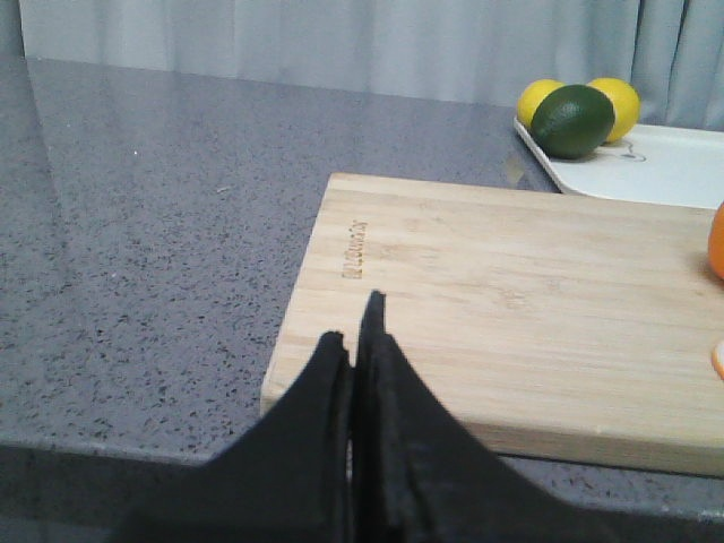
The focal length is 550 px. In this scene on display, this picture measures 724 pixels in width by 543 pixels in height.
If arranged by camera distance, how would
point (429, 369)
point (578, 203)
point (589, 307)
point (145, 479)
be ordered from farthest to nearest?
point (578, 203) → point (589, 307) → point (429, 369) → point (145, 479)

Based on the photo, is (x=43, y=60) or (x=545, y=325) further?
(x=43, y=60)

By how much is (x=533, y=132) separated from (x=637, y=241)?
0.22 metres

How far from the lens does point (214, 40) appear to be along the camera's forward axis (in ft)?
2.46

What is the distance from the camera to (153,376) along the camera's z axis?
224 millimetres

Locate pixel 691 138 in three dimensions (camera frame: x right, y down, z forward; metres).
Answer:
(0.378, -0.124, 0.643)

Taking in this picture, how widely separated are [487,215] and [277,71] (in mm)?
497

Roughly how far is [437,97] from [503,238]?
476 mm

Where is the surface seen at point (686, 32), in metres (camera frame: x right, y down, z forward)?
(0.408, -0.270, 0.705)

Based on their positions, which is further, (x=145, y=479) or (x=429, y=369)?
(x=429, y=369)

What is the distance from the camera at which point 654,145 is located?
2.047 ft

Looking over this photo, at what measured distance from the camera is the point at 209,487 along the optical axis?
0.205 ft

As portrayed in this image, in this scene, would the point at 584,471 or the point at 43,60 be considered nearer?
the point at 584,471

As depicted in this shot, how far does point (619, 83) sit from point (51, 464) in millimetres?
600

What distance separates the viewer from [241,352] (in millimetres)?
241

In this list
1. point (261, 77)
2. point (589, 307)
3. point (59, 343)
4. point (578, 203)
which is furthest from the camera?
point (261, 77)

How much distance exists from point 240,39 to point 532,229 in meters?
0.55

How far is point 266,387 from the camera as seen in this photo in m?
0.20

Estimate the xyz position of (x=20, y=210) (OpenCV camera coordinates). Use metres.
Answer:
(-0.214, -0.022, 0.350)

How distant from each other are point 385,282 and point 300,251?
3.03 inches

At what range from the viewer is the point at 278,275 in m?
0.30

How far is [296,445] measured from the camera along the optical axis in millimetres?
74

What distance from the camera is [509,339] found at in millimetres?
238
